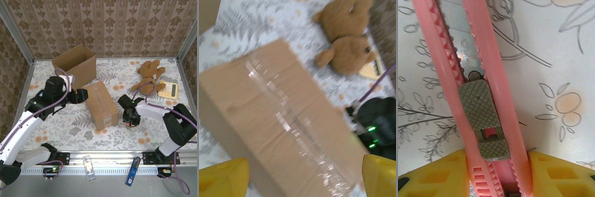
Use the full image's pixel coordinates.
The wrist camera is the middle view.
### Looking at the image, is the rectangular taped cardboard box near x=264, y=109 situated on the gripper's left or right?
left

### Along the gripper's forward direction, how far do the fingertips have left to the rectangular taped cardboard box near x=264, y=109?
11.3 cm

